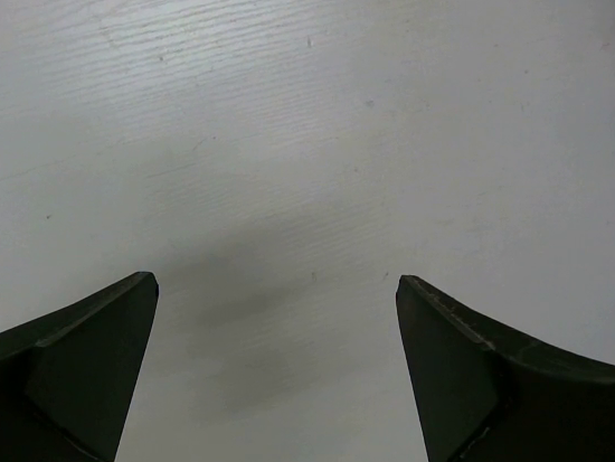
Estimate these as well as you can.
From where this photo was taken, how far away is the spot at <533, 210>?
approx. 330 mm

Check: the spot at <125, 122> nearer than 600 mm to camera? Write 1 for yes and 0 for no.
1

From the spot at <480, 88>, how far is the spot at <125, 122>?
approx. 230 mm

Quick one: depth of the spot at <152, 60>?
approx. 252 mm

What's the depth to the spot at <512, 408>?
approx. 73 mm

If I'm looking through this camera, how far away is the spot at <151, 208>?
approx. 269 mm

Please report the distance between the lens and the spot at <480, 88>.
approx. 300 mm

